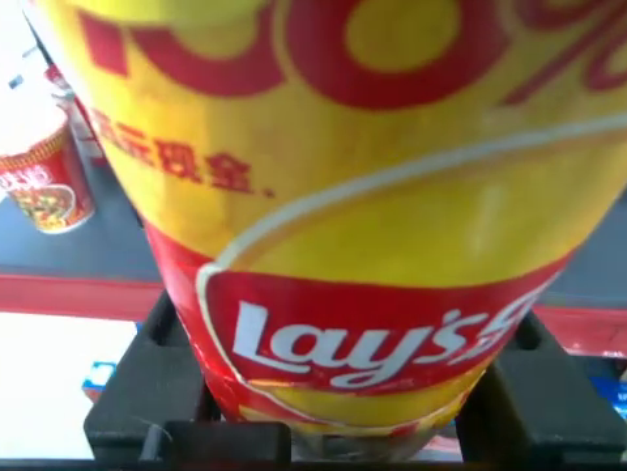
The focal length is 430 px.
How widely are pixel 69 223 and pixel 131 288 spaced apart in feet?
0.345

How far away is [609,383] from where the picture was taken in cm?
60.8

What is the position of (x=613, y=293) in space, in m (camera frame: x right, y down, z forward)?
(0.243, 0.047, 0.366)

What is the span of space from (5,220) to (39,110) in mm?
127

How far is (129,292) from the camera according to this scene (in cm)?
38.2

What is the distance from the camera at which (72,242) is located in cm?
41.2

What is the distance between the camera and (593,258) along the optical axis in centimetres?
39.4

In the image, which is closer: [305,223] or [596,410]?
[305,223]

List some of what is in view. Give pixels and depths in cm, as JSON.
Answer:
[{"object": "chips can", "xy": [372, 224], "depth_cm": 4.3}]

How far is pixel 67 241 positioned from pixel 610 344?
489mm

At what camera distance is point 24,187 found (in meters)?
0.375

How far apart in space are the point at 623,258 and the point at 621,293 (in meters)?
0.044

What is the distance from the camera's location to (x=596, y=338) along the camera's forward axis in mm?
367

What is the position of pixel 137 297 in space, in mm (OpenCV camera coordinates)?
(-157, 56, 384)

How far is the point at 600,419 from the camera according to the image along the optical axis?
0.073 metres

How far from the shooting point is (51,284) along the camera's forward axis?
0.385 m
